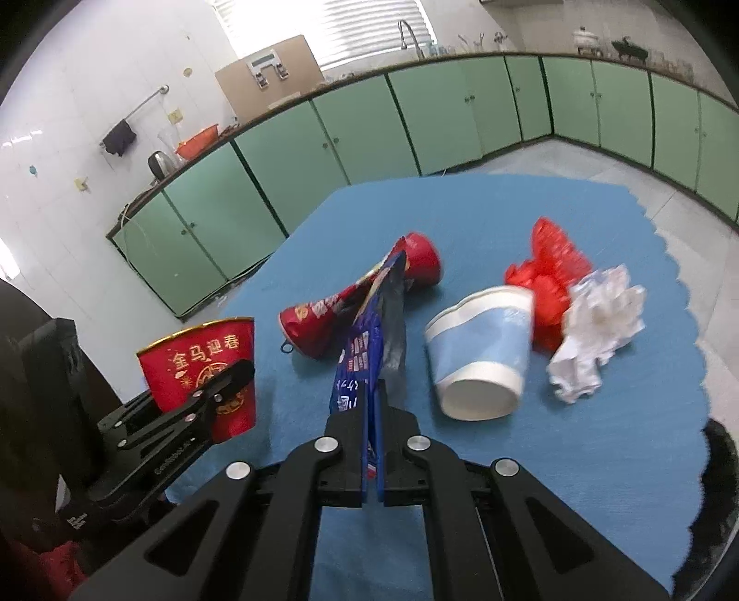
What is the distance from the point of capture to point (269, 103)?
1184 mm

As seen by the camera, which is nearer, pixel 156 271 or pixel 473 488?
pixel 473 488

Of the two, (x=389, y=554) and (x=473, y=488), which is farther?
(x=389, y=554)

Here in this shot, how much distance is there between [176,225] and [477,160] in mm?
1920

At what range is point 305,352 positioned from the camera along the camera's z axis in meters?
0.232

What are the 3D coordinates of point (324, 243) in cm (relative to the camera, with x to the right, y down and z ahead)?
(-6.8, -10.7, 40.7)

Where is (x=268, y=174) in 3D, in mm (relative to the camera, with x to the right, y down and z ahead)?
(-526, -729, 1268)

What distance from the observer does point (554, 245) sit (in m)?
0.174

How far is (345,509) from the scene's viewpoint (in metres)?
0.159

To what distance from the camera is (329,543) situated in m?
0.143

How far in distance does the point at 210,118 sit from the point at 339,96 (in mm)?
912

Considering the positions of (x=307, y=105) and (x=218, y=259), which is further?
(x=218, y=259)

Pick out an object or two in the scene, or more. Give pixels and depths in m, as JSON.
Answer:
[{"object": "red crushed can", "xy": [333, 315], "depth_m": 0.225}, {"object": "blue snack bag", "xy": [370, 342], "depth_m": 0.125}, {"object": "blue cloth-covered table", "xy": [578, 463], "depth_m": 0.122}, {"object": "blue-and-white paper cup", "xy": [481, 352], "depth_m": 0.152}, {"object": "red plastic bag", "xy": [550, 273], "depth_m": 0.178}]

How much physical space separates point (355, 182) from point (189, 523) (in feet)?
5.343

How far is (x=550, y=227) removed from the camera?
186mm

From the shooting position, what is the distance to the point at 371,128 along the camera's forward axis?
1.294 meters

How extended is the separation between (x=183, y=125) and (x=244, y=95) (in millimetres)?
546

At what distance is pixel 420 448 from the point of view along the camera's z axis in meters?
0.074
